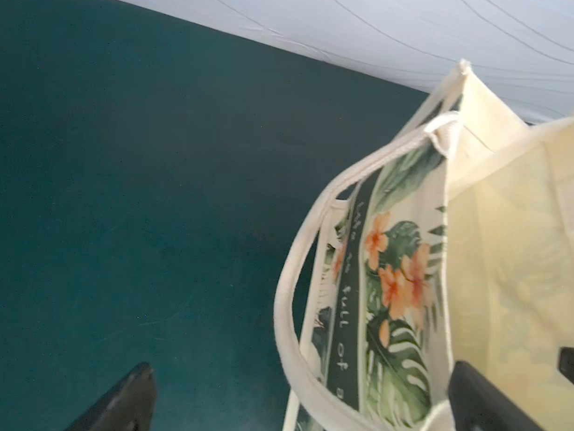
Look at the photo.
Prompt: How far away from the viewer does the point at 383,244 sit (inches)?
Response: Roughly 8.5 inches.

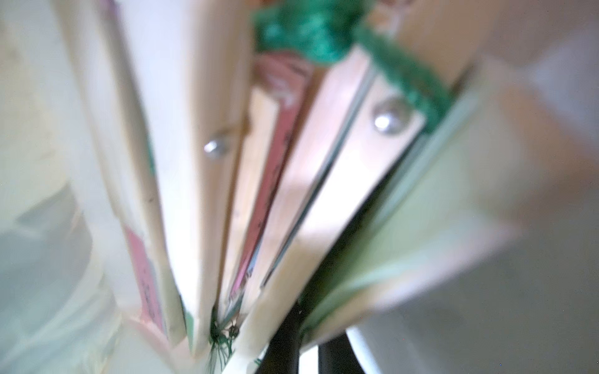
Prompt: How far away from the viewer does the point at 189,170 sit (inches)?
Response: Roughly 2.2 inches.

